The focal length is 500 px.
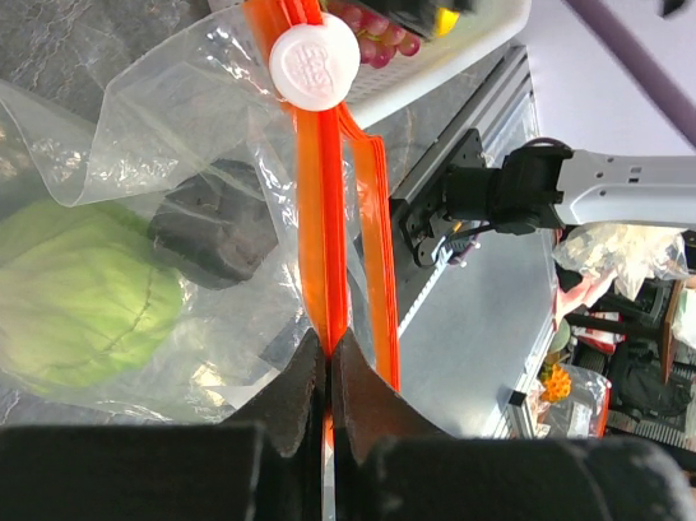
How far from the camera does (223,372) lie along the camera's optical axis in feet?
1.248

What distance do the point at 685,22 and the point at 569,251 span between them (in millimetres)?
397

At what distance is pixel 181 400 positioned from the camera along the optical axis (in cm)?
35.3

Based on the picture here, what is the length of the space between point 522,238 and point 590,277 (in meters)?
0.226

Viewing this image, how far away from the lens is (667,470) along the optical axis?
0.033 meters

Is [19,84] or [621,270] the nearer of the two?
[19,84]

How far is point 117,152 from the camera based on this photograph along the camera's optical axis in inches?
11.75

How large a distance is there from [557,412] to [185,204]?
133.8cm

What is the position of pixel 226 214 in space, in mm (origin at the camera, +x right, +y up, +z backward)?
(-90, 34, -367)

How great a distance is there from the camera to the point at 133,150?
306 mm

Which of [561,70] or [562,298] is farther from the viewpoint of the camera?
[562,298]

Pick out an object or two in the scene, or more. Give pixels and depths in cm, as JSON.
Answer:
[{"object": "bag", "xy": [111, 158], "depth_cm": 29.5}]

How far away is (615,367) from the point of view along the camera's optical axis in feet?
11.606

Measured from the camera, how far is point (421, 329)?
619 millimetres

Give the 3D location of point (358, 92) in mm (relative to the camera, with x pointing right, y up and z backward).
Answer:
(7, 114, -343)

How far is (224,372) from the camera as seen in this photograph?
38.1cm

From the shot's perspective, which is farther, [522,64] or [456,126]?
[522,64]

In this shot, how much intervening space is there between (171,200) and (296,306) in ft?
0.500
